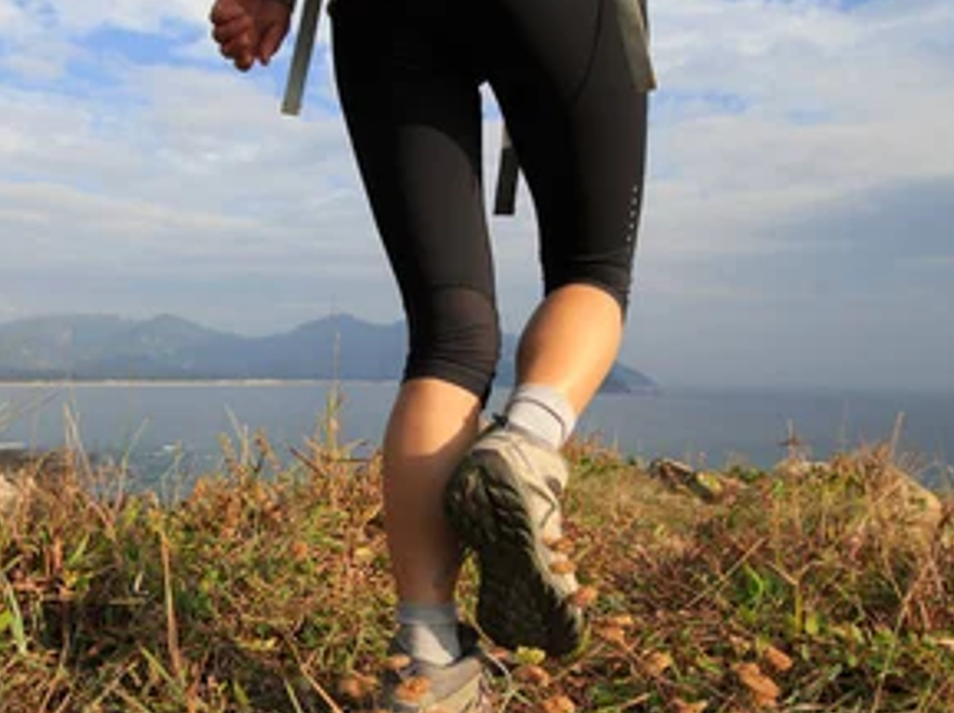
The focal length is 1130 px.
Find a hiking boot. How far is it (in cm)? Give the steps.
Position in the image: (516, 539)
Endpoints: (493, 427), (549, 655)
Size in pixels = √((549 − 493)² + (655 − 427)²) = 235 px
Physical size ≈ 23.7 cm
Distance from the camera = focal length × physical size / size in pixels = 1130 × 23.7 / 235 = 114.0 cm
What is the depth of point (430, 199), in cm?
133.0
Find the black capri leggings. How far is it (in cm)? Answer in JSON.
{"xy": [443, 136], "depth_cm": 134.4}
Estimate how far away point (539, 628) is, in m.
1.186
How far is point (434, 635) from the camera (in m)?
1.251
